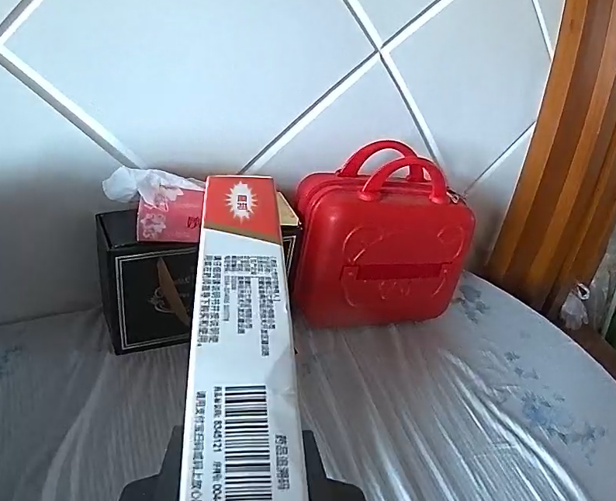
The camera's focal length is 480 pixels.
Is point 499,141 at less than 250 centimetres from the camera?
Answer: Yes
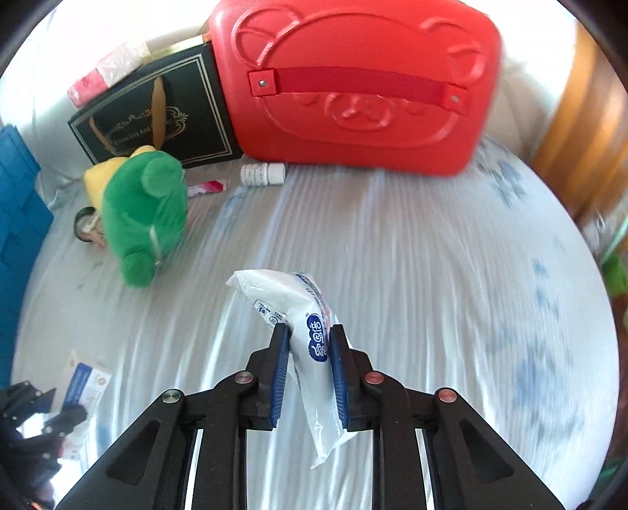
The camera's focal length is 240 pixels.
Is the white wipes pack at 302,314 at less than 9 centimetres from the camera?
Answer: No
